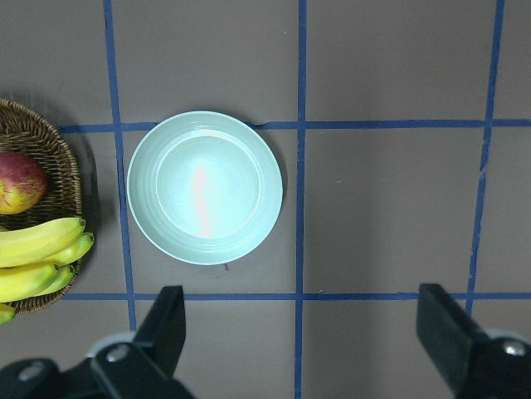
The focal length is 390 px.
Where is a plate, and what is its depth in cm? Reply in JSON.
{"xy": [205, 180], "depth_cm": 50.8}
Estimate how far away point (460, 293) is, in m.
0.542
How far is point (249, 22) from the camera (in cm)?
47.4
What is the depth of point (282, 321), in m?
0.553
